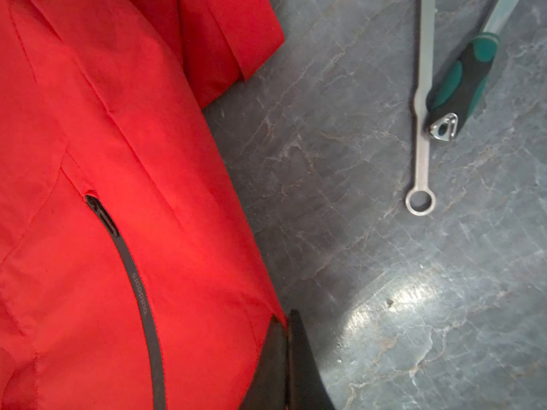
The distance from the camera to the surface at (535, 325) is 150 mm.
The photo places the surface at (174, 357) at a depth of 160 mm.
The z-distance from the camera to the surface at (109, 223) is 163 mm.
